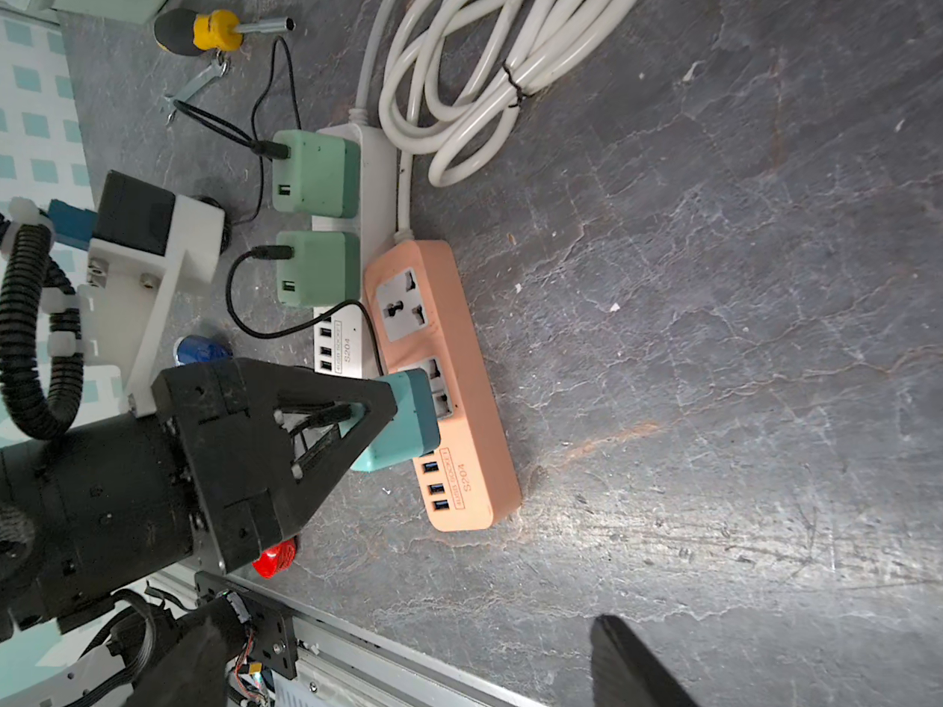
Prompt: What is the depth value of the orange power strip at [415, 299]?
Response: ~0.291 metres

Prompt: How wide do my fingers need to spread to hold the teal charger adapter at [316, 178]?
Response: ~0.050 metres

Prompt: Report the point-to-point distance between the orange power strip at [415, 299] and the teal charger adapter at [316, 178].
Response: ~0.083 metres

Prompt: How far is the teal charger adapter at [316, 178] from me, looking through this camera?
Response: ~0.280 metres

